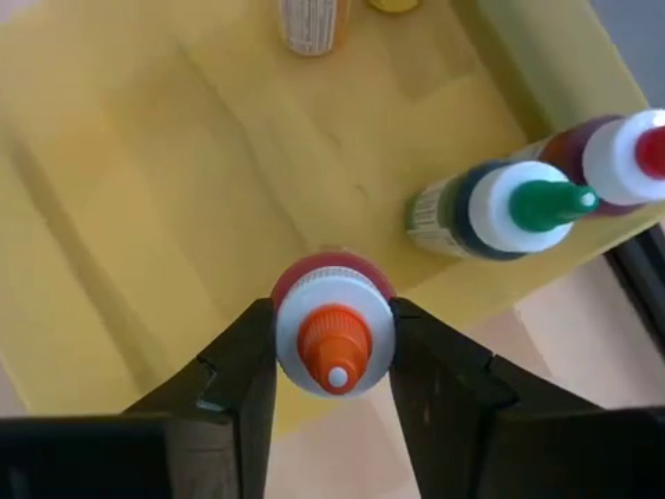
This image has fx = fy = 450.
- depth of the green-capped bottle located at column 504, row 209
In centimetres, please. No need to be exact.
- 14 centimeters
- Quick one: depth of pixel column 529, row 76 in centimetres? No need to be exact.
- 22 centimeters
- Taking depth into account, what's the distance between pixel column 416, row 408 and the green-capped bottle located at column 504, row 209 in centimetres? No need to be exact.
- 7 centimeters
